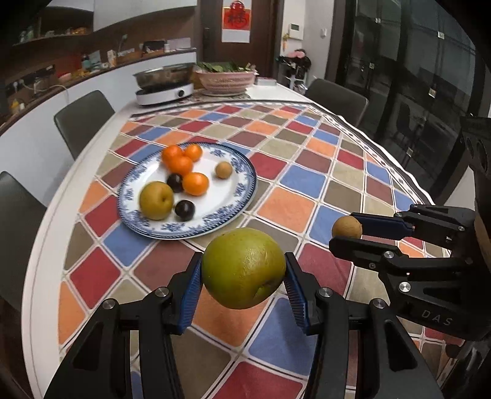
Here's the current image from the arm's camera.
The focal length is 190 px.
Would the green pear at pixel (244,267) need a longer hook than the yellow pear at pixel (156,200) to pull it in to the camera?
No

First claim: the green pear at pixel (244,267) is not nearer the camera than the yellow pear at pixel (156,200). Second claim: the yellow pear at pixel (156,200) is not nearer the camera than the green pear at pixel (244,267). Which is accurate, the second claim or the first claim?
The second claim

